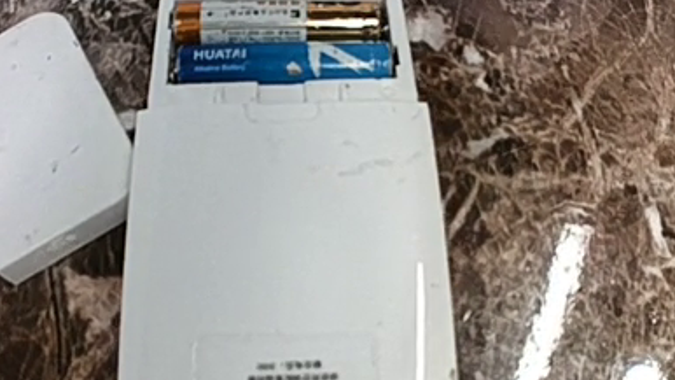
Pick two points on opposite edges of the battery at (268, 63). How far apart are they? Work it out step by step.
True size ≈ 4.3 cm
Opposite edges: (177, 63), (392, 63)
Apparent size = 392 − 177 = 215 px
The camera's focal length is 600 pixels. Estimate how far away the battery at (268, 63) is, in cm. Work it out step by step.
Depth = focal length × true size / apparent size = 600 × 4.3 / 215 = 12.0 cm
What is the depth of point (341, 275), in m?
0.095
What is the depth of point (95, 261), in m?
0.116
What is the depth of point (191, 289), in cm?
9.5
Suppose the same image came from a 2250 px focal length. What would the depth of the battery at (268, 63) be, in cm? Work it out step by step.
Depth = focal length × true size / apparent size = 2250 × 4.3 / 215 = 45.0 cm
